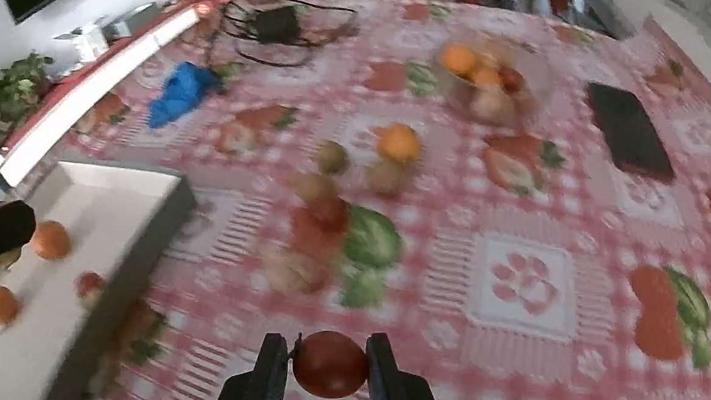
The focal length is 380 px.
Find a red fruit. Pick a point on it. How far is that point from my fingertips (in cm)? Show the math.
Where the fingertips would meet: at (329, 350), depth ≈ 12.9 cm
Red fruit: at (330, 365), depth ≈ 10.9 cm
Ahead = object depth - fingertip depth = 10.9 - 12.9 = -2.0 cm
Right of the fingertips ≈ 0.0 cm
Down from the fingertips ≈ -0.1 cm
Distance = √(ahead² + right² + down²) = √((-2.0)² + 0.0² + (-0.1)²) = 2.0 cm
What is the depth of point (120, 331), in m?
0.235
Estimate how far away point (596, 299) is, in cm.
19.9
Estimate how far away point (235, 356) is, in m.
0.215
